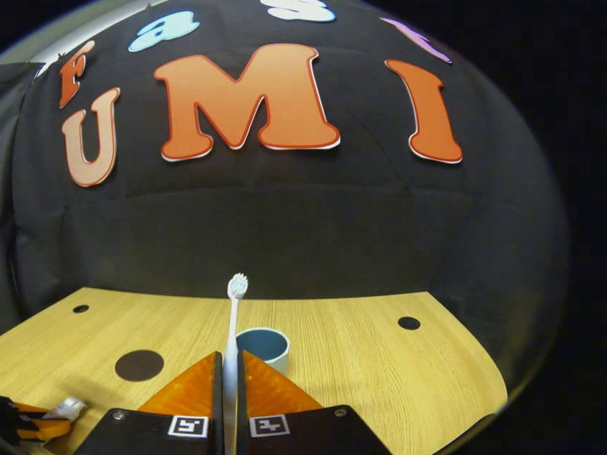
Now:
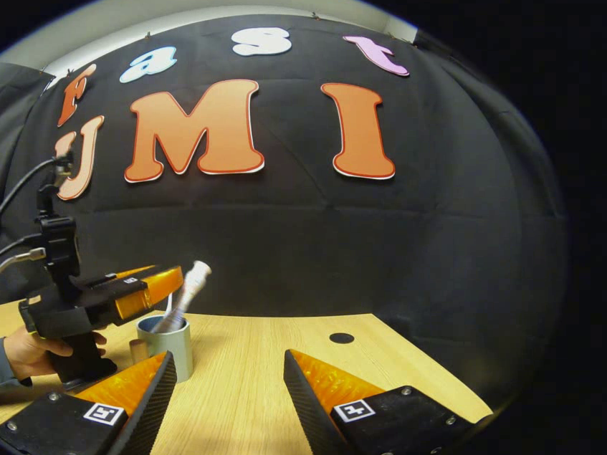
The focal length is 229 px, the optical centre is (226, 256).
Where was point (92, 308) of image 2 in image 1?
moved
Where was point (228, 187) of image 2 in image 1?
[297, 165]
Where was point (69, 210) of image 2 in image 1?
[93, 198]
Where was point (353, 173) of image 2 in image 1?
[428, 155]
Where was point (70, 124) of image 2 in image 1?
[75, 103]
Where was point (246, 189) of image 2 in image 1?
[317, 168]
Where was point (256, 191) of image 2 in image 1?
[329, 171]
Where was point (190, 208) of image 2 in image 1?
[252, 188]
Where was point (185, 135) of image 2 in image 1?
[236, 104]
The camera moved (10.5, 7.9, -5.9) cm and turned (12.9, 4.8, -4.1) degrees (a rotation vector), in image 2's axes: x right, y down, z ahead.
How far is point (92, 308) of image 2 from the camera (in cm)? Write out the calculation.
Match in image 1: it moved, so can't triangulate
Depth by eye ≈ 18.3 cm
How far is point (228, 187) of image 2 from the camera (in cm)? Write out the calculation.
Match in image 1: (297, 165)
Lens distortion: too large to triangulate
Depth by eye ≈ 48.5 cm
